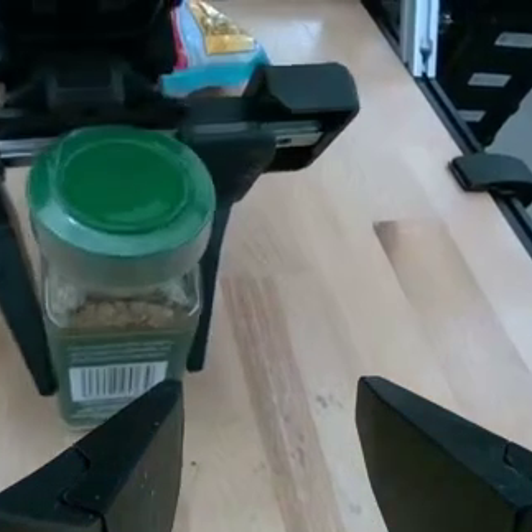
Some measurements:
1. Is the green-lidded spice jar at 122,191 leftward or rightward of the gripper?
Left
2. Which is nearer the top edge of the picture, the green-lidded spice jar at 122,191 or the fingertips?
The green-lidded spice jar at 122,191
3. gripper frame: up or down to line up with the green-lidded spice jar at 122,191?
Up
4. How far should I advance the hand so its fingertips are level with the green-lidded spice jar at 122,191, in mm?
Roughly 30 millimeters
